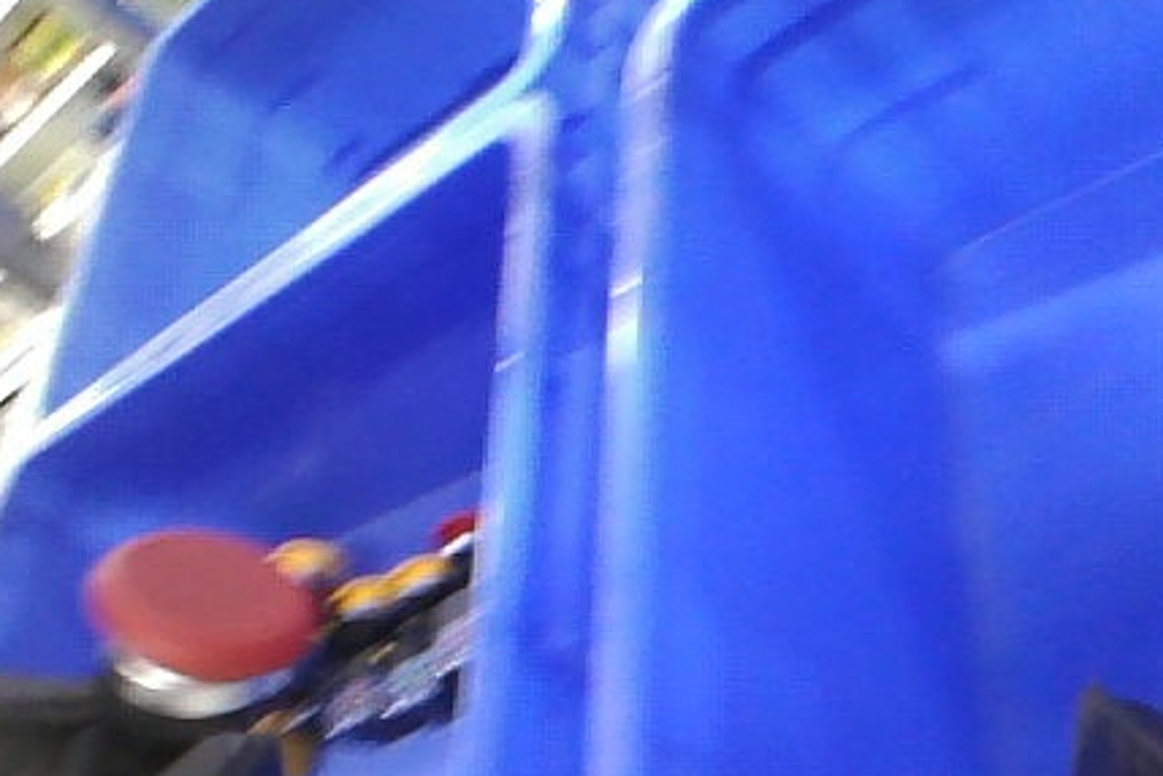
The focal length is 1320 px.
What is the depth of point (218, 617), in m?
0.233
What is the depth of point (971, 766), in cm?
39.8
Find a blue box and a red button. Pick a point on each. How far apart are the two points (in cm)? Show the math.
Blue box: pixel (1072, 318), depth: about 45.5 cm
Red button: pixel (191, 600), depth: about 23.4 cm
Offset across the image: about 23.3 cm
Depth offset = 45.5 - 23.4 = 22.1 cm
Total distance = sqrt(offset across the image^2 + depth offset^2) = sqrt(23.3^2 + 22.1^2) = 32.1 cm
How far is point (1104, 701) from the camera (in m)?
0.114
